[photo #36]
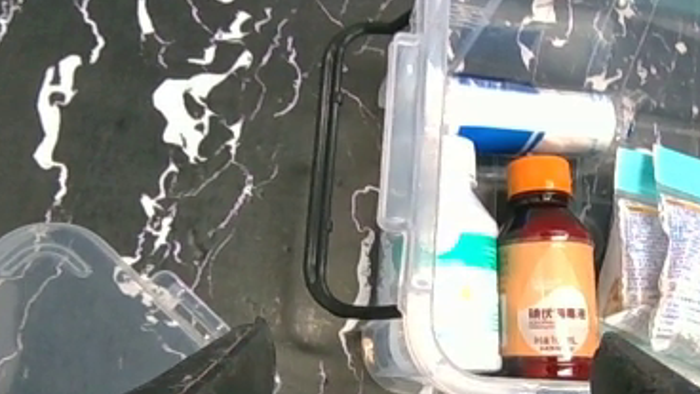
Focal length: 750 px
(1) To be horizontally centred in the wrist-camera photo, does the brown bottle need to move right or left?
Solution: left
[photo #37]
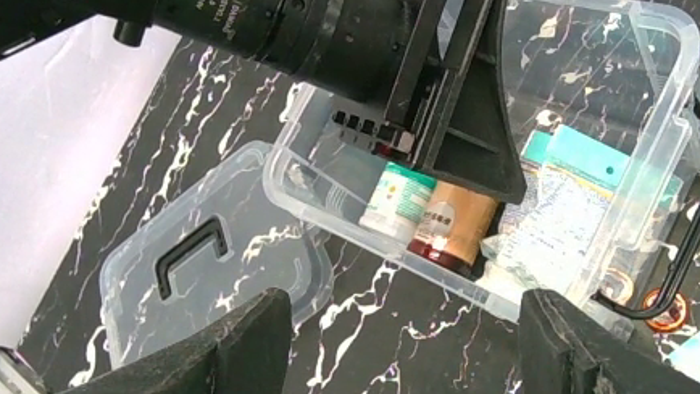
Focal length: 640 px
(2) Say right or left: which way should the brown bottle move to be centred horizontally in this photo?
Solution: left
